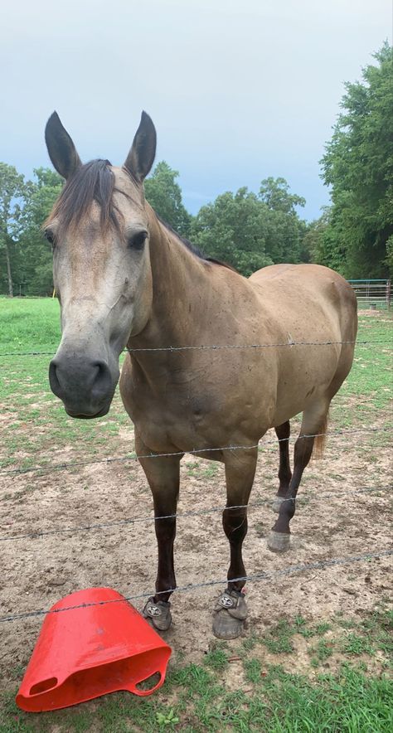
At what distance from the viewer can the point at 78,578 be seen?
2764mm

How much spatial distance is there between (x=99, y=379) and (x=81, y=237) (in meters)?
0.51

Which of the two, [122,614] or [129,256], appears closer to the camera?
[129,256]

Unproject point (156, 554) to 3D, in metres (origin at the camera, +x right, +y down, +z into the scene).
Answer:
(-0.28, 1.31, 2.98)

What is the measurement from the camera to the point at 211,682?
201 cm

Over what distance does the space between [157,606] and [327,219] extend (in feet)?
165

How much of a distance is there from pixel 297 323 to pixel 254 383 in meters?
0.87

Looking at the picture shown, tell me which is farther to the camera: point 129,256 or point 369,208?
point 369,208

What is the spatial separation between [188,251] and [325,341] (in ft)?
4.72

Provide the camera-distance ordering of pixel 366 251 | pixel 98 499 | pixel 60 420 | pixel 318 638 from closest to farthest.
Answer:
pixel 318 638 → pixel 98 499 → pixel 60 420 → pixel 366 251

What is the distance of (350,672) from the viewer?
79.5 inches

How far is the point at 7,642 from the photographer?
2.29 metres

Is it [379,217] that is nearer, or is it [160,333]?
[160,333]

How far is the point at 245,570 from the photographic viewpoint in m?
2.56

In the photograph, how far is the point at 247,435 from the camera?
7.26ft

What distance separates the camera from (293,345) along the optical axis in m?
2.67

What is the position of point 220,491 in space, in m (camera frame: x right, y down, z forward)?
(0.22, 1.13, 3.85)

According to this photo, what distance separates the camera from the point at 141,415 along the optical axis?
2.19m

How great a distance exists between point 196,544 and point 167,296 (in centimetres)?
199

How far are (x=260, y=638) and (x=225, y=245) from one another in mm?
37117

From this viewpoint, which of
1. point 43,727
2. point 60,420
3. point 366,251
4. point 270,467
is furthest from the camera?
point 366,251

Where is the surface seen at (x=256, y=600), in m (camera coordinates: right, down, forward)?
(0.36, 1.41, 2.57)

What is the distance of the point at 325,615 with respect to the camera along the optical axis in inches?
95.5
